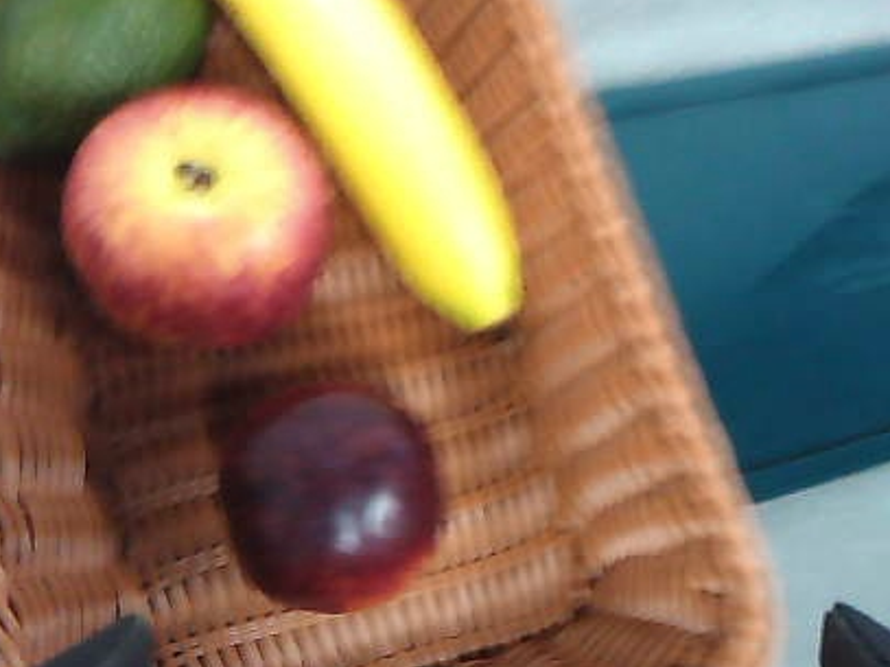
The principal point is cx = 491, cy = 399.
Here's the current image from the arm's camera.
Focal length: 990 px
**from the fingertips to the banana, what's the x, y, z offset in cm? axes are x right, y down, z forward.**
(-4.6, -12.3, 16.0)

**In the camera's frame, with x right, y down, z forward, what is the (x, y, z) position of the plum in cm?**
(-3.9, 2.4, 24.4)

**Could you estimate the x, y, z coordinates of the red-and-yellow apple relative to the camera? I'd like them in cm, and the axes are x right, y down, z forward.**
(-7.3, -4.7, 24.7)

